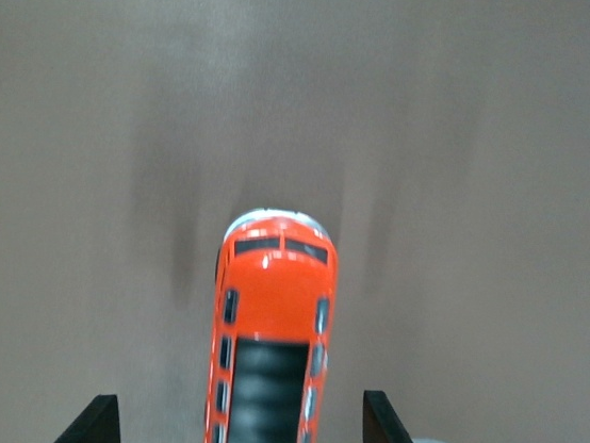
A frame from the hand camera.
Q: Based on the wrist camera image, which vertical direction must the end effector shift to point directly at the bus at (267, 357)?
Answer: Up
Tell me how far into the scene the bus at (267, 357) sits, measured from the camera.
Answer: 15.1 centimeters
